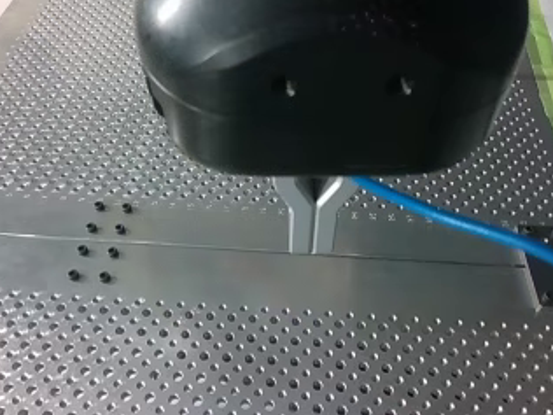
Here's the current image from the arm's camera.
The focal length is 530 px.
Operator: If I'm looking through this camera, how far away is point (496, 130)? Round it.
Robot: 67 cm
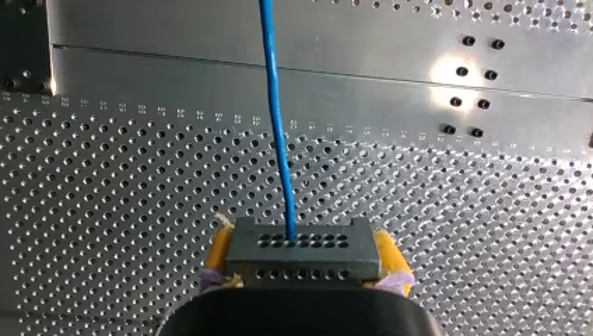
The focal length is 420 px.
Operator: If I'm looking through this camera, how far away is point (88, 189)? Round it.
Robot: 47 cm
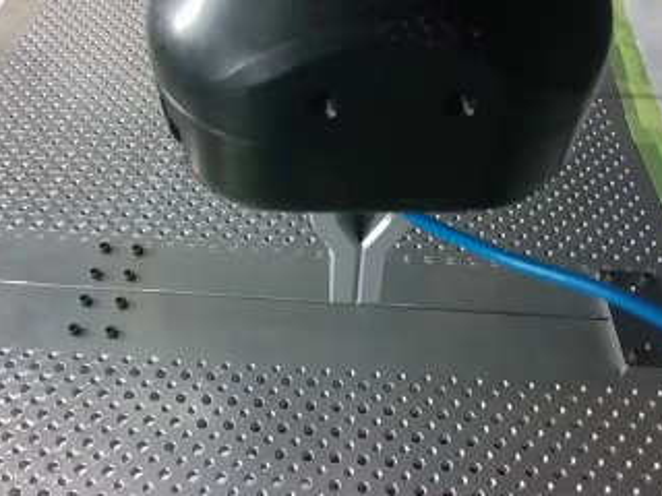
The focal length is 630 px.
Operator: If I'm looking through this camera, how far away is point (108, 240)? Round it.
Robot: 58 cm
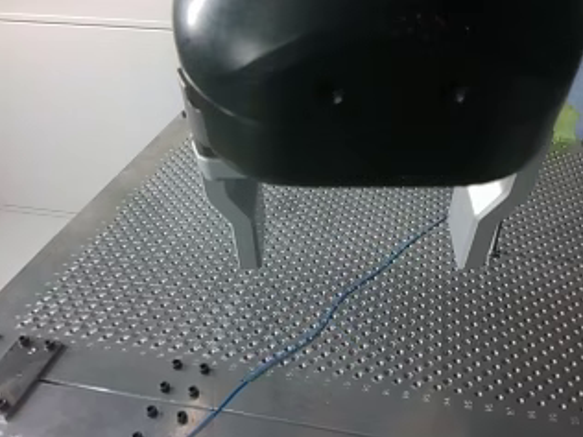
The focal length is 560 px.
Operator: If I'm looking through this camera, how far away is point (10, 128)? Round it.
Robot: 191 cm
